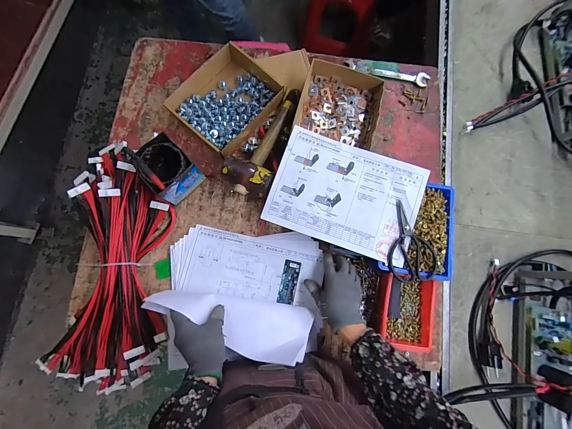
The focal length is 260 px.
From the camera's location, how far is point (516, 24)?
693 mm

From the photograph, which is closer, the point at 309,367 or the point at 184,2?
the point at 309,367

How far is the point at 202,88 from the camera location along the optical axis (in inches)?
24.58

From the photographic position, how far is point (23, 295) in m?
1.193

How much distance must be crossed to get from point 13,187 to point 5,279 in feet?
1.457

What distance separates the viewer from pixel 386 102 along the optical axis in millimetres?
648

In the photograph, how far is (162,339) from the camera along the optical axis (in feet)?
1.727

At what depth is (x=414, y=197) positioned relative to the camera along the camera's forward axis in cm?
53.2

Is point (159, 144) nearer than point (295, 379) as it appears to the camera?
No

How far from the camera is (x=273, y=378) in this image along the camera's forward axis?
0.404 m

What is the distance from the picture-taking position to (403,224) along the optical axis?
0.524m

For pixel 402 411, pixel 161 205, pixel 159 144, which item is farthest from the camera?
pixel 161 205

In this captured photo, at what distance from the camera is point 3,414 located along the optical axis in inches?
43.68

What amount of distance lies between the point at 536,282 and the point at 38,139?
2.061 meters

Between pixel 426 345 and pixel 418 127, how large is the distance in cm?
48.4

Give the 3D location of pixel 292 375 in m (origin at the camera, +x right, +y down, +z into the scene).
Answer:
(0.010, 0.254, 0.414)

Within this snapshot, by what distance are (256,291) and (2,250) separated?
1.427 metres

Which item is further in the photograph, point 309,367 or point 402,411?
point 309,367

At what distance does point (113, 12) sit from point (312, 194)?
162.2 centimetres

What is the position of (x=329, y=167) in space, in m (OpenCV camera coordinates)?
(0.091, -0.098, 0.548)

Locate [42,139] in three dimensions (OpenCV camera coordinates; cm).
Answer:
(-127.3, -38.9, 137.2)

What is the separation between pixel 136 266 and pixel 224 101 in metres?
0.416

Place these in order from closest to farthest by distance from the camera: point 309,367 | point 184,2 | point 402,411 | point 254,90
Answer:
point 402,411 < point 309,367 < point 254,90 < point 184,2
